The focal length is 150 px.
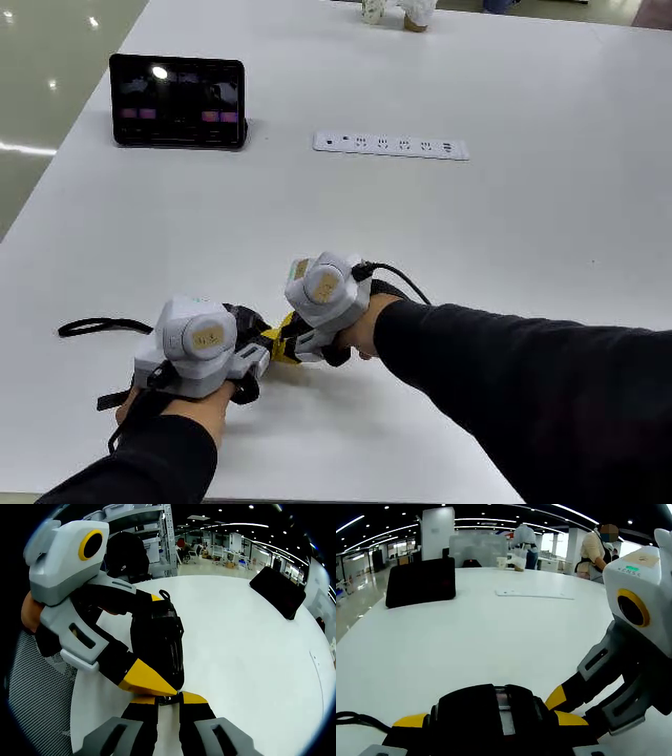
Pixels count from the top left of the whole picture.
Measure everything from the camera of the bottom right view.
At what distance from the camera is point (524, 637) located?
0.937 ft

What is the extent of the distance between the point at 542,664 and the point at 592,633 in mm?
204

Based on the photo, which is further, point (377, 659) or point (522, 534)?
point (522, 534)

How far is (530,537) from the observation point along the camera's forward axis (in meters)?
2.206

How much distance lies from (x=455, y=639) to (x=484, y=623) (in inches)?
3.06

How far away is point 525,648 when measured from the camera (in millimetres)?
256

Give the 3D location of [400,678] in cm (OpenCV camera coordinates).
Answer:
(-14.6, 6.6, 16.9)

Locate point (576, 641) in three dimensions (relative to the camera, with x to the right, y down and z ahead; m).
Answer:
(0.154, 0.021, 0.293)

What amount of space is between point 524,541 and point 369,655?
2.643 m

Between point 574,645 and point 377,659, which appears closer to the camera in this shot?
point 377,659

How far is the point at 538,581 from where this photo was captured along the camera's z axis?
2.325 feet

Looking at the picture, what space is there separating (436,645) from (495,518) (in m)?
6.355

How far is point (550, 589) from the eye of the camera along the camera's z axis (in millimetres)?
614

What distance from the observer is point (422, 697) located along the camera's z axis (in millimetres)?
151

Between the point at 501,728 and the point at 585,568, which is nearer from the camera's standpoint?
the point at 501,728

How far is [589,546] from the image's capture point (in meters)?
1.107

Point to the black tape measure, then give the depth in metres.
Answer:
(499, 717), 0.069 metres

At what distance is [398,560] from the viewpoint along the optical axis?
385.9cm
